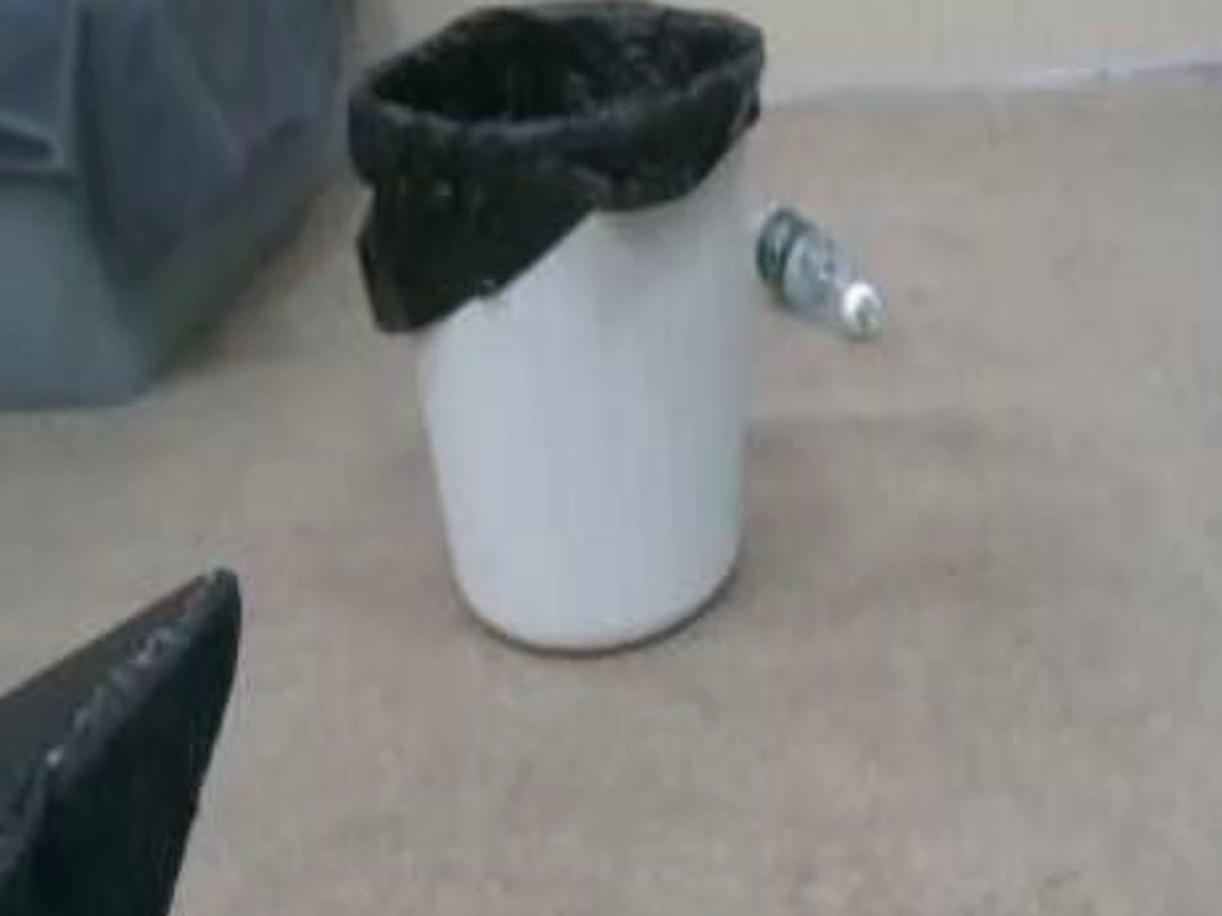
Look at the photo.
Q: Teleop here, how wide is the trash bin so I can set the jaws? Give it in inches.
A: Something like 9.2 inches.
